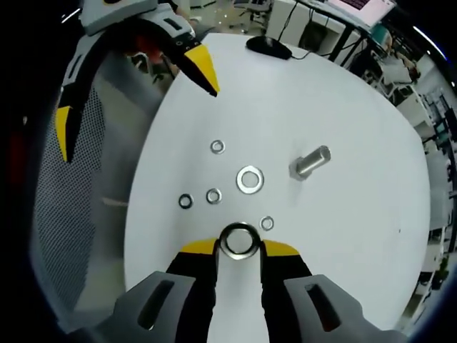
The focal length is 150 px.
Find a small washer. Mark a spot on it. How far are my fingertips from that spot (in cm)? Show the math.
Where the fingertips would meet: at (238, 244), depth ≈ 12.5 cm
Small washer: at (246, 189), depth ≈ 19.2 cm
Ahead = object depth - fingertip depth = 19.2 - 12.5 = 6.7 cm
Right of the fingertips ≈ 1.2 cm
Down from the fingertips ≈ -4.3 cm
Distance = sqrt(ahead^2 + right^2 + down^2) = sqrt(6.7^2 + 1.2^2 + (-4.3)^2) = 8.1 cm
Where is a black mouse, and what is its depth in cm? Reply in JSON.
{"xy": [255, 46], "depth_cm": 25.6}
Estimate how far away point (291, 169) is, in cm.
20.1
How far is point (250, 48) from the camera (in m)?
0.263
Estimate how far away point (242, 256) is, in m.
0.122
